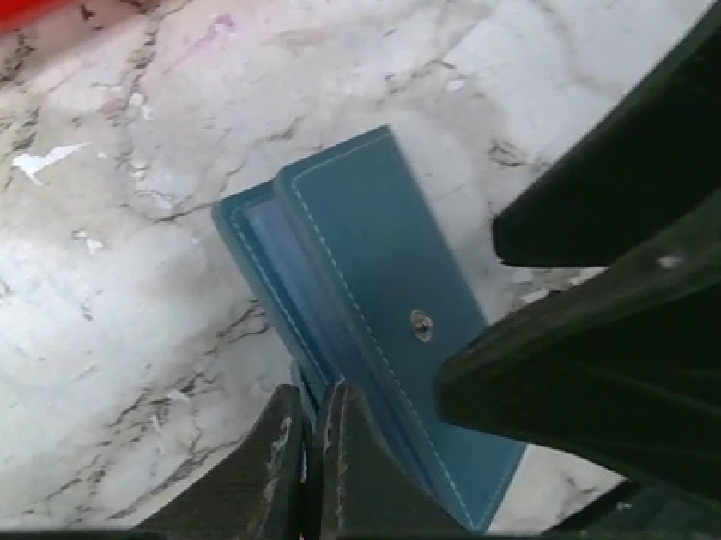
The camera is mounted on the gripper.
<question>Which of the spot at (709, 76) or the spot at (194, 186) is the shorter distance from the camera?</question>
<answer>the spot at (709, 76)</answer>
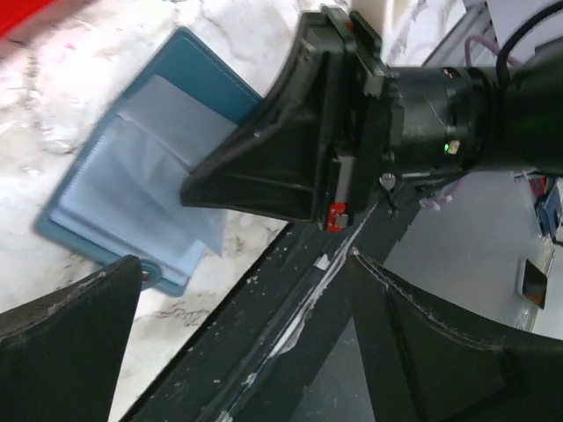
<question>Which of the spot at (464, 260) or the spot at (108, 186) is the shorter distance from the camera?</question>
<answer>the spot at (108, 186)</answer>
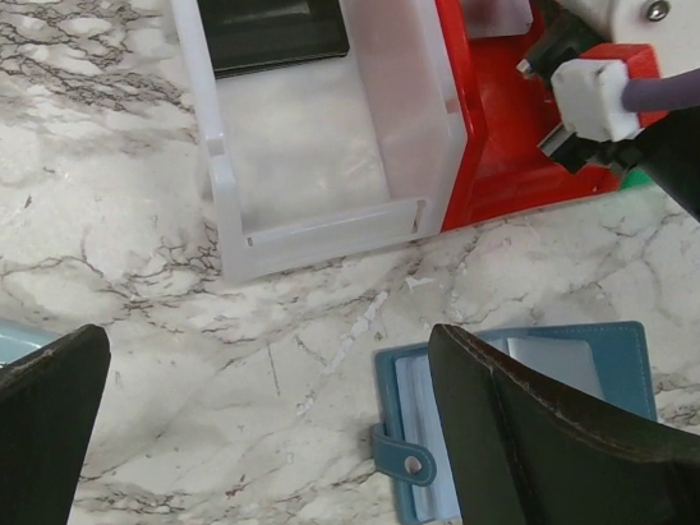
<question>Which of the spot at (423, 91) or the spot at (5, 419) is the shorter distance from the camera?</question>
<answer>the spot at (5, 419)</answer>
